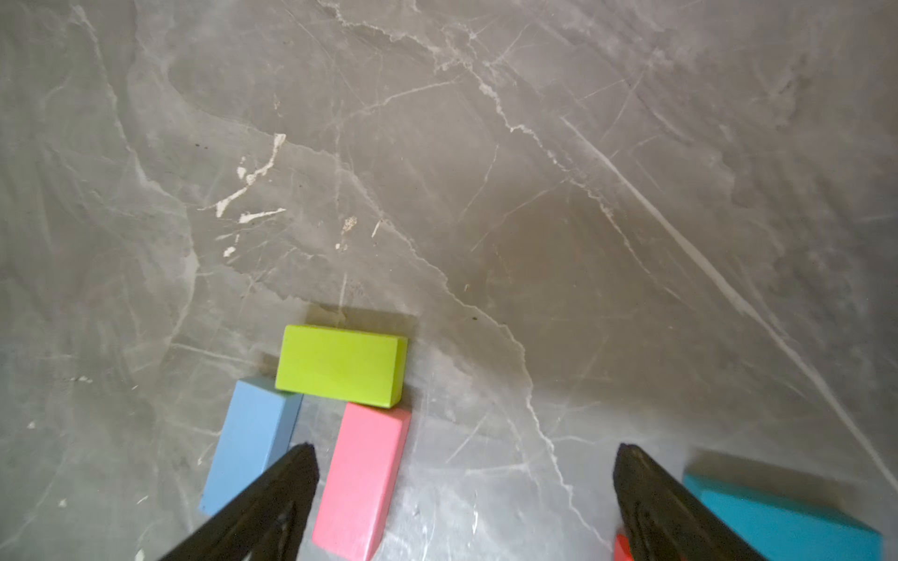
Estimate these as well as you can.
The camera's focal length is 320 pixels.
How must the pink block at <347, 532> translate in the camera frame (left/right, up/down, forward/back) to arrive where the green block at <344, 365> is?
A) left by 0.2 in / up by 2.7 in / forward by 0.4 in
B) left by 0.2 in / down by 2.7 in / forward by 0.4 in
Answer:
A
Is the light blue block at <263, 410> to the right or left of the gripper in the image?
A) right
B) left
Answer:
B
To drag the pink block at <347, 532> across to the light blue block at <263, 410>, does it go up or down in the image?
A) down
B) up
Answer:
B
